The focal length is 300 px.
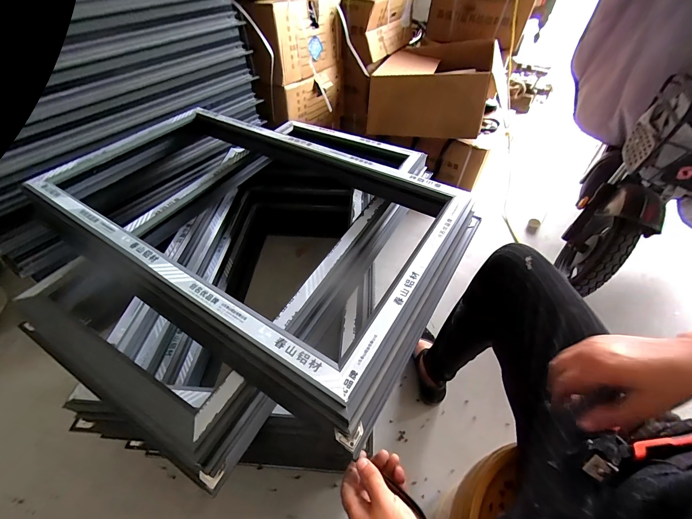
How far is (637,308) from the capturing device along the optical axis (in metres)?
1.106

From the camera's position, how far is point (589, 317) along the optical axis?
439 millimetres

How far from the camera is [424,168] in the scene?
2.970ft

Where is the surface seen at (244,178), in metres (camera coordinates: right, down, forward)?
(-0.317, -0.255, 0.940)

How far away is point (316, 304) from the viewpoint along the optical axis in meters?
0.561

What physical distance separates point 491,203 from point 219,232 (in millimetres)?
1217

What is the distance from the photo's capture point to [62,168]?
0.687 m

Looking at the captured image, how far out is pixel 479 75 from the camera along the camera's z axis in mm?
1213

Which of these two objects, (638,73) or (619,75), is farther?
(619,75)

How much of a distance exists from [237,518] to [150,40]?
4.408ft

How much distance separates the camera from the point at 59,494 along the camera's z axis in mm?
695

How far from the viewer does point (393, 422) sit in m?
0.819

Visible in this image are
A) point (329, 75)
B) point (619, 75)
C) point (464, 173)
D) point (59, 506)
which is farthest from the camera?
point (464, 173)

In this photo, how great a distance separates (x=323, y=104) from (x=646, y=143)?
1.094 meters

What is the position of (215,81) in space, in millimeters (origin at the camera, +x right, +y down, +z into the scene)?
(-448, -611, 1034)

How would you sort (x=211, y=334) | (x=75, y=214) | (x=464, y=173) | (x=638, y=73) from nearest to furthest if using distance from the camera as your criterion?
(x=211, y=334), (x=75, y=214), (x=638, y=73), (x=464, y=173)

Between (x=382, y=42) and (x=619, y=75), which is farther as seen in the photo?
(x=382, y=42)

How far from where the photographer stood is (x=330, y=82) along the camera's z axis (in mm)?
1357

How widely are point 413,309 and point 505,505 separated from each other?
1.003 ft

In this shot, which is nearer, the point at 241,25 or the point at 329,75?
the point at 241,25

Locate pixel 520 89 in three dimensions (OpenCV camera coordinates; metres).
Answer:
(1.183, -1.154, 2.038)

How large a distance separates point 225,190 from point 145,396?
2.135 ft

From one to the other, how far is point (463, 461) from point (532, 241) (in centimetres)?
94.8
